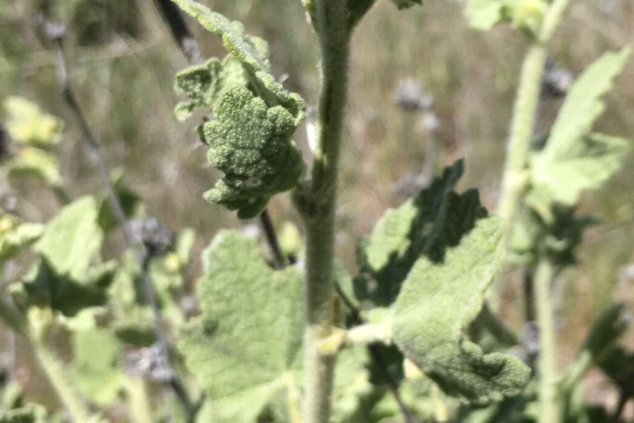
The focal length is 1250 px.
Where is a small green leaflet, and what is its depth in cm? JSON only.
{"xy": [244, 327], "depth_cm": 28.2}
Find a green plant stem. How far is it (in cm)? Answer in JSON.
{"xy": [321, 260], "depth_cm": 24.0}
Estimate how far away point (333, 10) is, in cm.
21.3
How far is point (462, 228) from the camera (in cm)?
24.6
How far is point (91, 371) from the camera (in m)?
0.395
